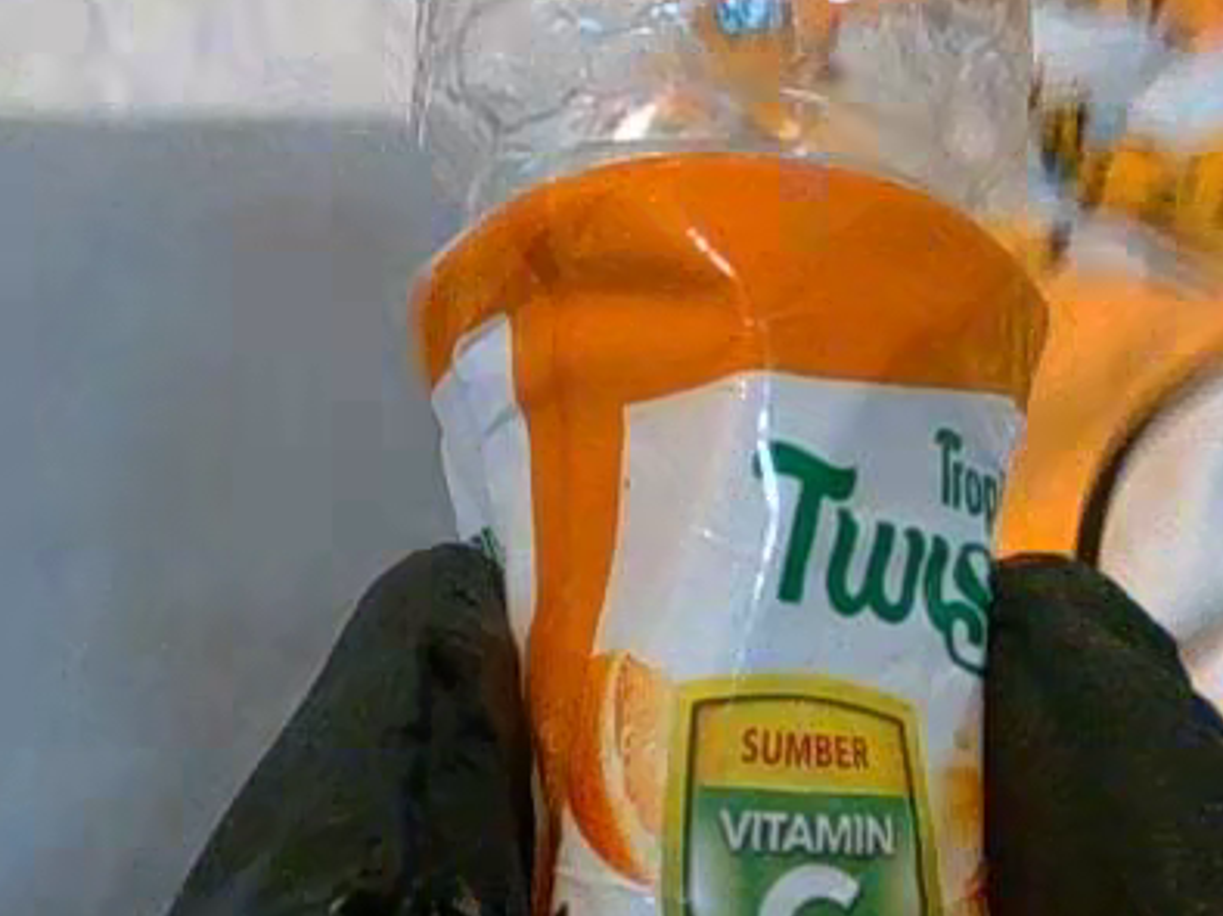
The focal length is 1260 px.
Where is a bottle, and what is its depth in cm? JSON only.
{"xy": [731, 336], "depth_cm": 7.8}
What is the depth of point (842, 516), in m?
0.077
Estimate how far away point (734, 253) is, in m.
0.078
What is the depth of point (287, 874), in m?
0.063
